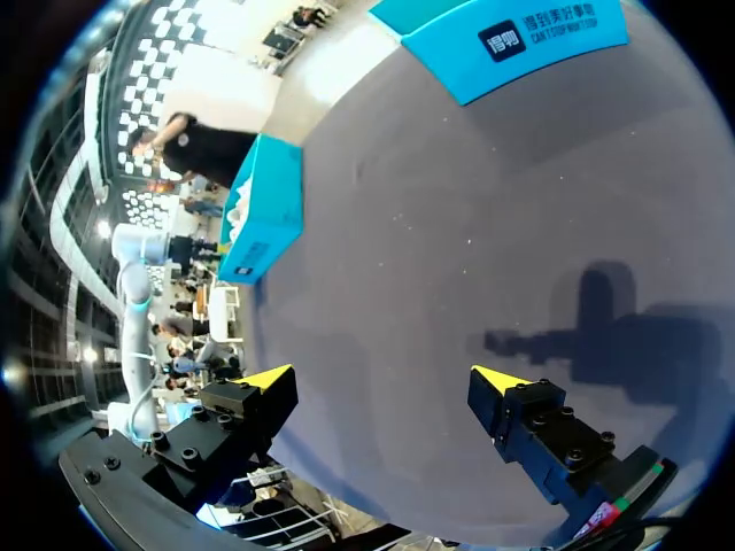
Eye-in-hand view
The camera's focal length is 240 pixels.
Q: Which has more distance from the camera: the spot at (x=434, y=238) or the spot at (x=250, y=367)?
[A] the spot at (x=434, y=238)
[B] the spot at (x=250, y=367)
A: B
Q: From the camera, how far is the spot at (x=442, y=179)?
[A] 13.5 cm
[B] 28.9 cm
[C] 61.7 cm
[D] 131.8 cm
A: B
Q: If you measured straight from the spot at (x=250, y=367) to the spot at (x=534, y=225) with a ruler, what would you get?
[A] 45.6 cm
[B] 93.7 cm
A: B
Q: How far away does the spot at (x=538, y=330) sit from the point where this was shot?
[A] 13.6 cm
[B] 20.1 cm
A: B
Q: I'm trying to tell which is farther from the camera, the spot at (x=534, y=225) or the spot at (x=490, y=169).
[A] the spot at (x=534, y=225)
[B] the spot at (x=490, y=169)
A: B
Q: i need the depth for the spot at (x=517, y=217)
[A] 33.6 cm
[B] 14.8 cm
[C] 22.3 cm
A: C
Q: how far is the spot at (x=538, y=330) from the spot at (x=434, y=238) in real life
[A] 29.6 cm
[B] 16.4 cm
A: B
